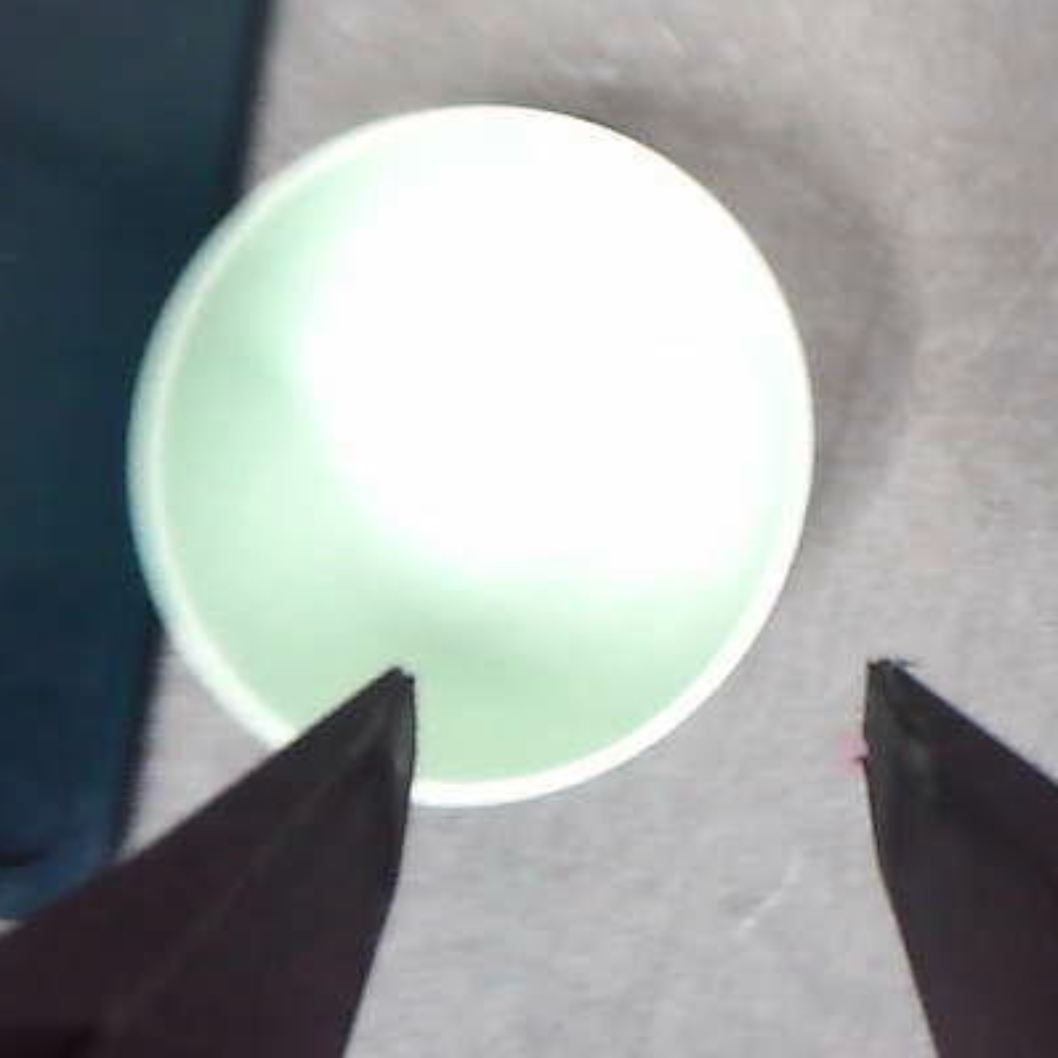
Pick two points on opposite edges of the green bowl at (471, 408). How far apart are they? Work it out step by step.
Physical size: about 14.1 cm
Edge pixels: (157, 325), (785, 572)
Apparent size = sqrt((785 - 157)^2 + (572 - 325)^2) = 675 px
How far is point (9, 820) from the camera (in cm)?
29.5
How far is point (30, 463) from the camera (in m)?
0.30
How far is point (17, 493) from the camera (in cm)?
30.4
